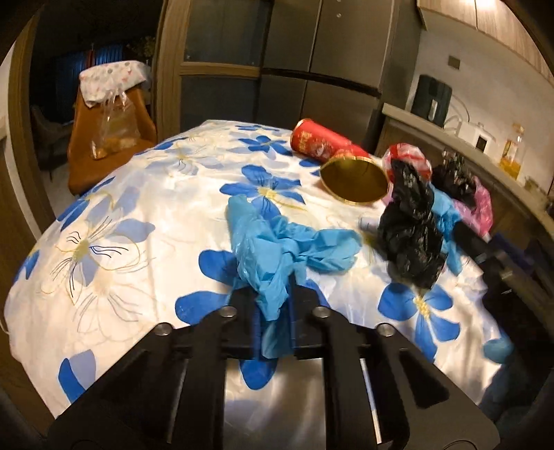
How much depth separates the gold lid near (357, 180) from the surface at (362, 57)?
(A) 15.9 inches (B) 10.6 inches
A
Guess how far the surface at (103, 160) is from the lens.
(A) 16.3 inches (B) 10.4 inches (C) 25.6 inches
C
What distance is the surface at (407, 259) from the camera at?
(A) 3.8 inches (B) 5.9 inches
B
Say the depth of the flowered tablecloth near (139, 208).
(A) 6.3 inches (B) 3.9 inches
A
